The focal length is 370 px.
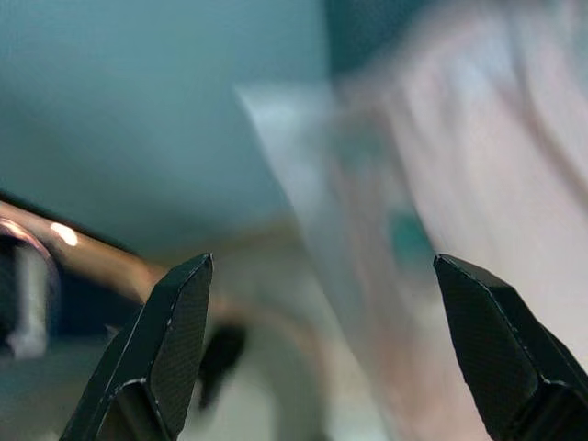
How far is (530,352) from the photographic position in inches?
2.78

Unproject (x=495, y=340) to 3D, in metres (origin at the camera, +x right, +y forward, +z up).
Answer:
(0.043, 0.079, -0.027)

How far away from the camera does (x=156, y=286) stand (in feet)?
0.286

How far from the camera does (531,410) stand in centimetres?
6.9

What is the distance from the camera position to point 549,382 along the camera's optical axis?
6.6 cm

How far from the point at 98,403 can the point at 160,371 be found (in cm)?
1.1

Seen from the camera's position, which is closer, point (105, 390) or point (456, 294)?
point (105, 390)

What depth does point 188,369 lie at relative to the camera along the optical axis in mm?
85

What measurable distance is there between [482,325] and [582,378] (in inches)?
0.80

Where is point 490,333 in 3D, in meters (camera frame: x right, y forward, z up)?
(0.043, 0.082, -0.026)

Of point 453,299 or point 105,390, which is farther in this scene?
point 453,299

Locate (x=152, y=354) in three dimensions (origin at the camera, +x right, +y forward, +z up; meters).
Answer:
(-0.026, 0.069, -0.026)

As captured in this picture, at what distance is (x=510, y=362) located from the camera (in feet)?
0.246

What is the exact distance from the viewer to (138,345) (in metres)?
0.071

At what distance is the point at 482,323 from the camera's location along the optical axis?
8.5cm

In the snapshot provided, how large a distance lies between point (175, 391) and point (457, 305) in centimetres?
7.2

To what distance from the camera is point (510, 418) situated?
2.88 inches

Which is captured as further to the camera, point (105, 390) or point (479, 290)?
point (479, 290)

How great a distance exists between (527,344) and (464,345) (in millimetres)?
22

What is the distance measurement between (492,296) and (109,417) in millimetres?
79
